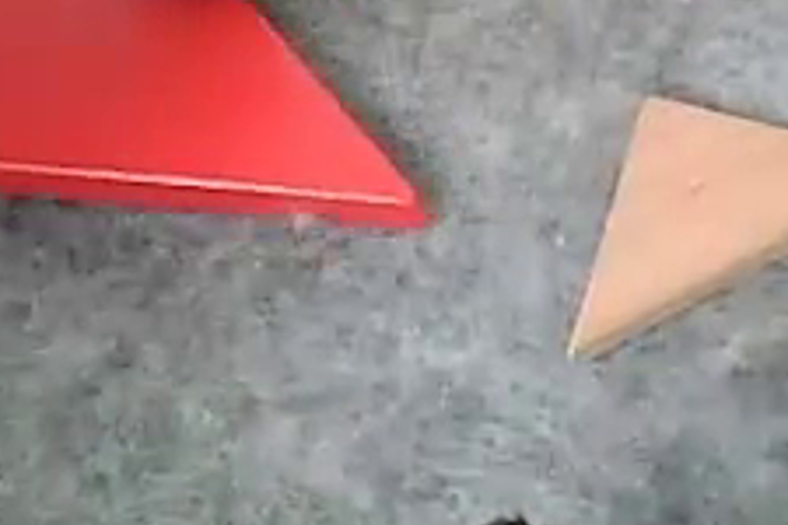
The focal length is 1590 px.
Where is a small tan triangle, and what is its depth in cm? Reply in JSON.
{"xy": [709, 215], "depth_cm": 19.5}
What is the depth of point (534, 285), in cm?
19.6
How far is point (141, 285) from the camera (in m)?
0.20
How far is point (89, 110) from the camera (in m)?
0.20
